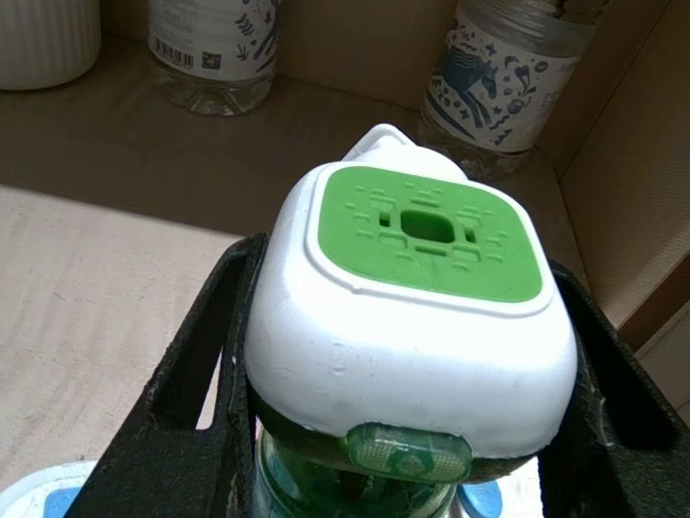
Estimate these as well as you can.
Q: what is distance of the point at (571,206) to the camera
In inches, please. Roughly is fine.
A: About 13 inches.
Q: The point at (64,3) to the point at (679,246), how far? In inches, please. Roughly is fine.
A: About 11 inches.
Q: Is the distance from the camera to the point at (61,460) greater than the distance to the point at (679,246)? Answer yes or no.
A: No.
Q: How far is the point at (52,231) from me, looking through this camera? In inches, please. Roughly is fine.
A: About 9 inches.
